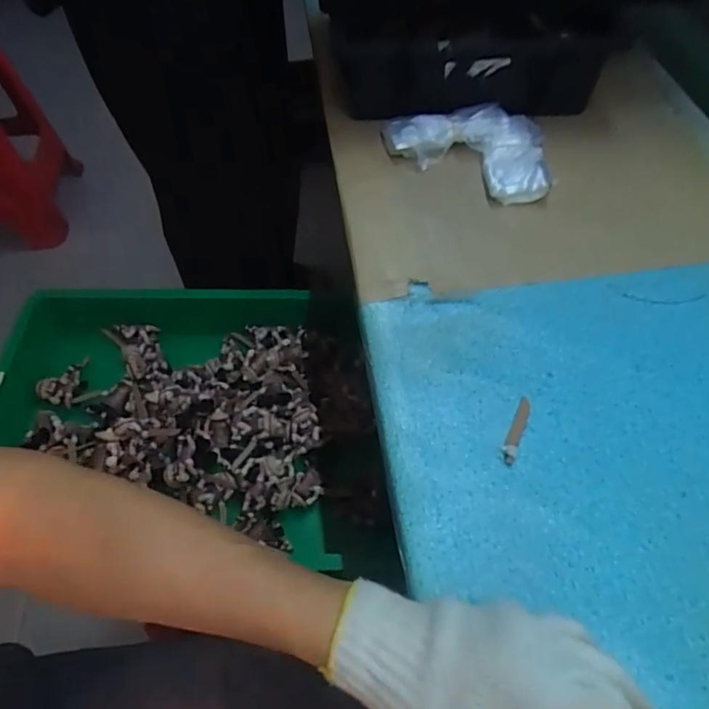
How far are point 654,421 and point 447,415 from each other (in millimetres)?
156

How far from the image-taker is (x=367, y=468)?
62.8 centimetres

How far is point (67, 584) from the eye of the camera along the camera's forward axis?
1.001 ft

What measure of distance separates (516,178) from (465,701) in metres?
0.461

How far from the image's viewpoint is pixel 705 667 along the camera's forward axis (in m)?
0.320

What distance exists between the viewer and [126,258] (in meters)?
1.817

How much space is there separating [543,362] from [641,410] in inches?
3.15

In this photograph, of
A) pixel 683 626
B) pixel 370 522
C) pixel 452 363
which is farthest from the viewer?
pixel 370 522

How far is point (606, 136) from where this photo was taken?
0.653 m

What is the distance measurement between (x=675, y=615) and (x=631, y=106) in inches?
22.53

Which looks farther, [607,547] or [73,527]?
[607,547]

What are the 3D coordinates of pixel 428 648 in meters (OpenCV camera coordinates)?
(0.038, 0.152, 0.278)

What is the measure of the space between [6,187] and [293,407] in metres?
1.173

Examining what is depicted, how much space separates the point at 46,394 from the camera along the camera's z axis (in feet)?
2.312

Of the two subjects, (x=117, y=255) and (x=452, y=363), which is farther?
(x=117, y=255)

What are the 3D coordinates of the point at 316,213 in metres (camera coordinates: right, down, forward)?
(-0.090, -0.333, 1.272)

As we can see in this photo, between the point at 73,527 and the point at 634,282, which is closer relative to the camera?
the point at 73,527

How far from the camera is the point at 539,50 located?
557 mm

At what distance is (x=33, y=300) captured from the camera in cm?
73.1

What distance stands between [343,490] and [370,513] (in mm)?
41

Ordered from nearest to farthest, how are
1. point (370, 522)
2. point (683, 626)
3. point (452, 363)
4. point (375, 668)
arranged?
point (375, 668)
point (683, 626)
point (452, 363)
point (370, 522)

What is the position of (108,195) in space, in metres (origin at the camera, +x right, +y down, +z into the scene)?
(-0.771, -0.500, 1.683)

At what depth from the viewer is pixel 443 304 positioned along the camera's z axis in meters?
0.479
